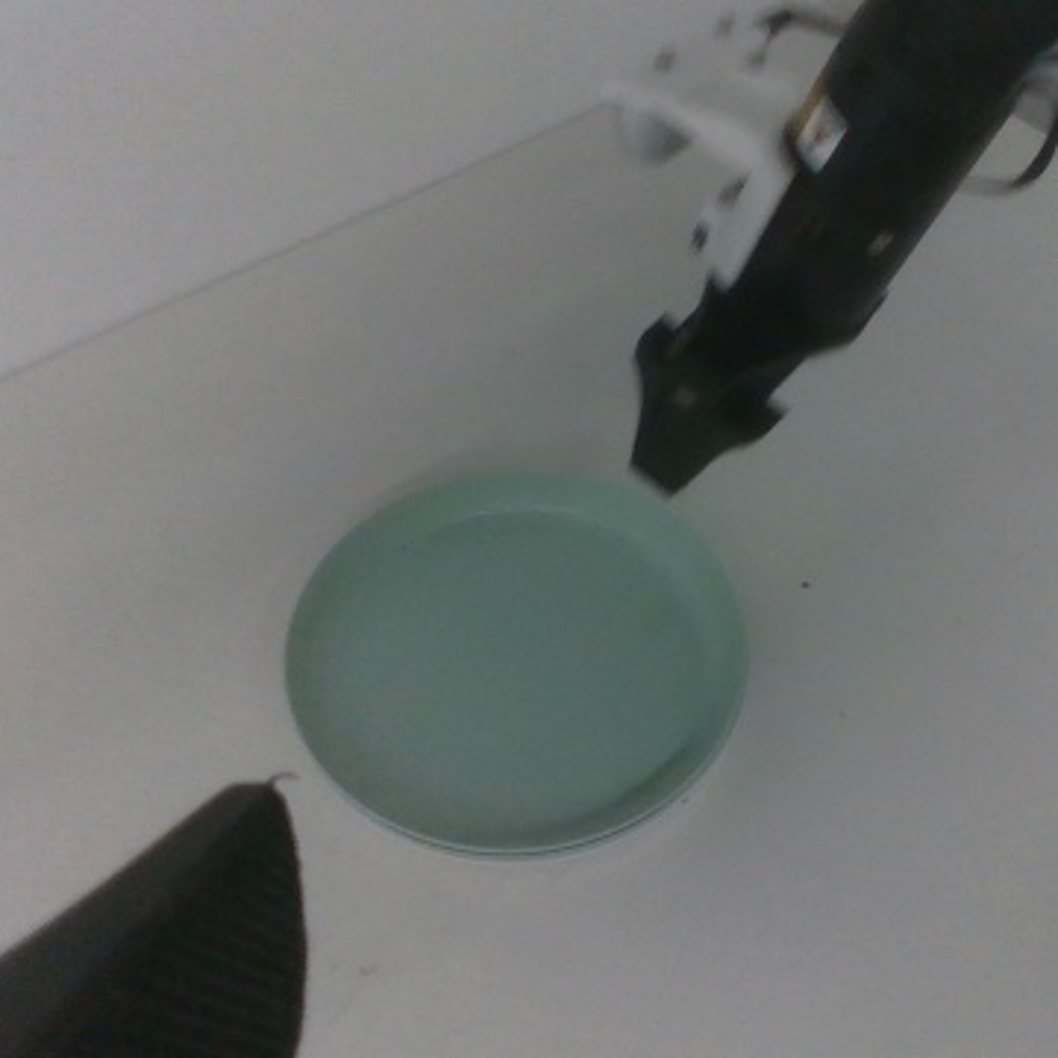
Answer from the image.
**Question:** The mint green bowl at pixel (515, 659) width?
Options: 35cm | 64cm | 19cm
**Answer:** 19cm

